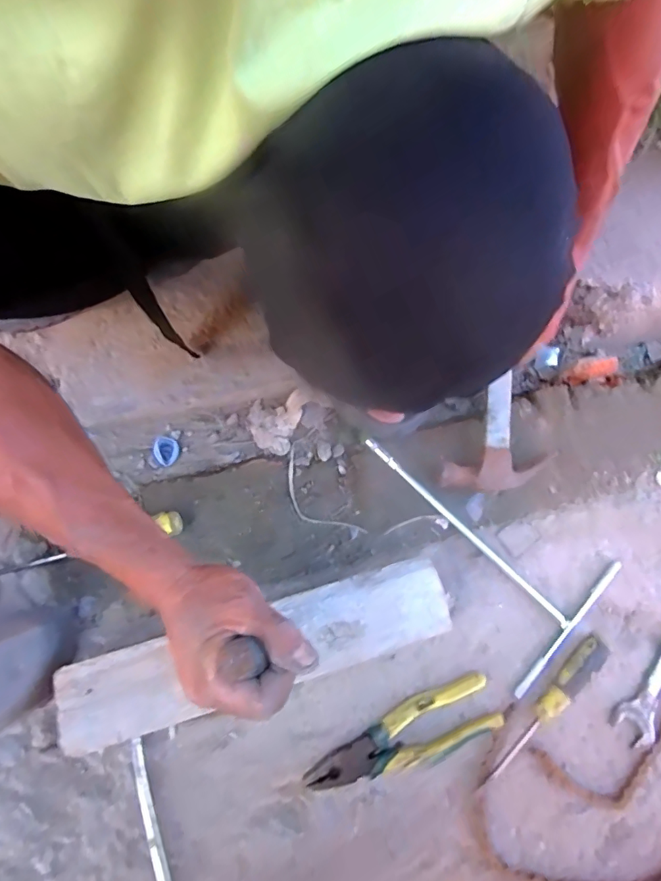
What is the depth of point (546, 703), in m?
0.430
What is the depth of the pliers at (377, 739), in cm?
43.8
